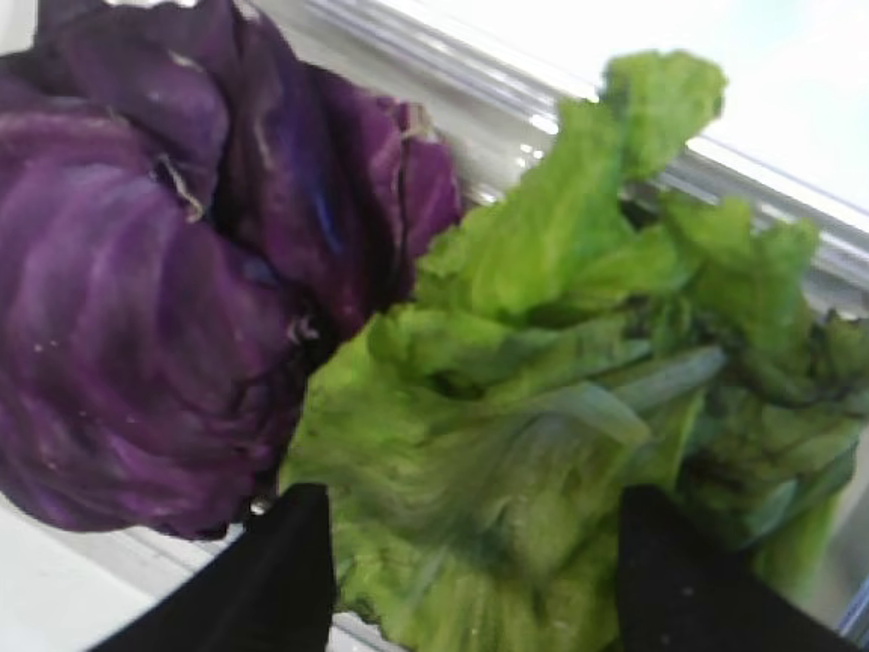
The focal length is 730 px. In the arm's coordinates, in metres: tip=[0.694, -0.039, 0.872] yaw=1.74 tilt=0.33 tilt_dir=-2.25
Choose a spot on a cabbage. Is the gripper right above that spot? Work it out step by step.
Cabbage: pixel (141, 301)
Going straight down, the gripper lands at: (489, 516)
Error right in the image ≈ -0.056 m
Error up in the image ≈ 0.038 m
Image right, in the arm's axes = (cos(yaw), sin(yaw)) = (cos(1.74), sin(1.74)) = (-0.168, 0.986)
Image up, in the arm's axes = (-sin(yaw), cos(yaw)) = (-0.986, -0.168)
Move = error right × image right + error up × image up = -0.056 × (-0.168, 0.986) + 0.038 × (-0.986, -0.168) = (-0.028, -0.062) m
Goal = tip + move = (0.694, -0.039) + (-0.028, -0.062) = (0.666, -0.101) m
Length of the move = √((-0.028)² + (-0.062)²) = 0.068 m
Lined up (within 0.02 m)? 0.068 ≥ 0.02, so no
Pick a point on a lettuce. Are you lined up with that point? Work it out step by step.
Lettuce: pixel (577, 394)
Going straight down, the gripper lands at: (489, 516)
Error right in the image ≈ 0.017 m
Error up in the image ≈ 0.026 m
Image right, in the arm's axes = (cos(yaw), sin(yaw)) = (cos(1.74), sin(1.74)) = (-0.168, 0.986)
Image up, in the arm's axes = (-sin(yaw), cos(yaw)) = (-0.986, -0.168)
Move = error right × image right + error up × image up = 0.017 × (-0.168, 0.986) + 0.026 × (-0.986, -0.168) = (-0.028, 0.012) m
Goal = tip + move = (0.694, -0.039) + (-0.028, 0.012) = (0.666, -0.027) m
Length of the move = √((-0.028)² + 0.012²) = 0.030 m
Lined up (within 0.02 m)? 0.030 ≥ 0.02, so no
